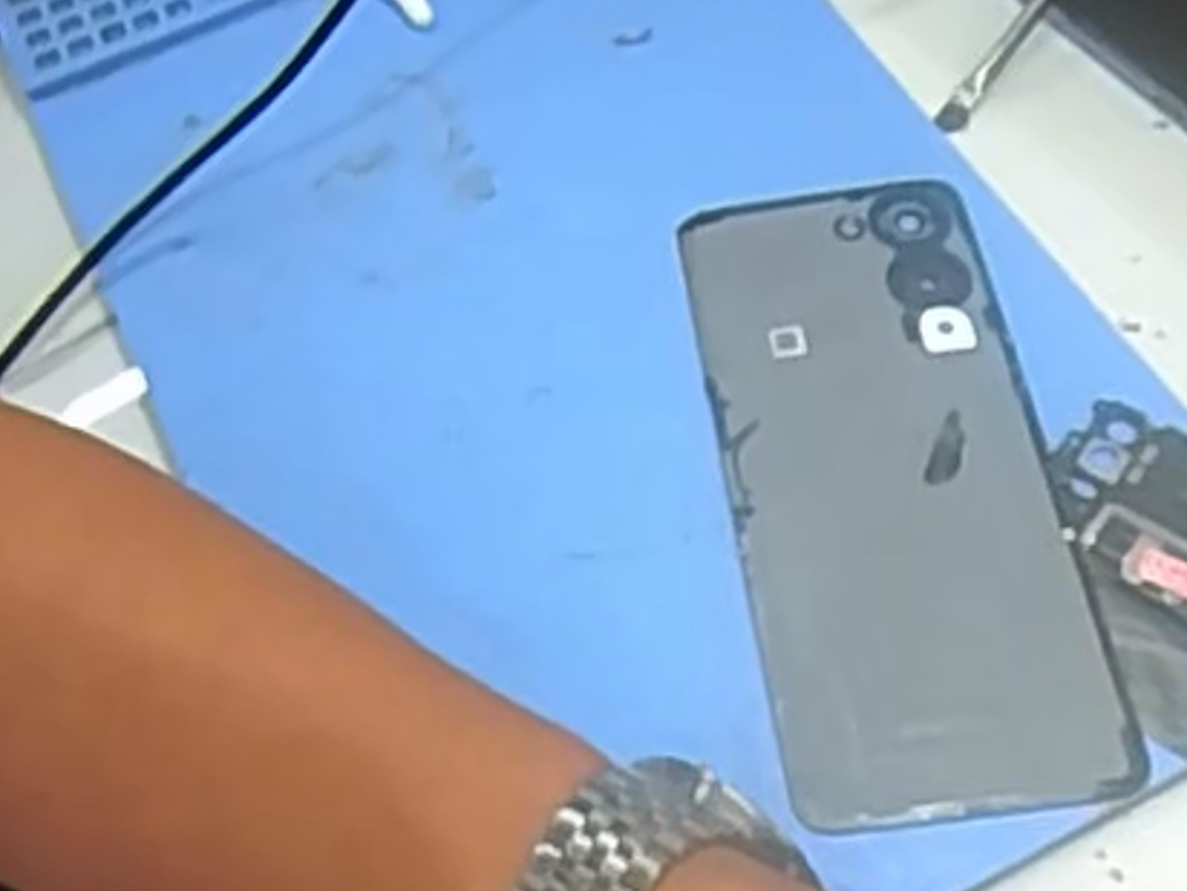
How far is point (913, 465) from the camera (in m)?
0.400
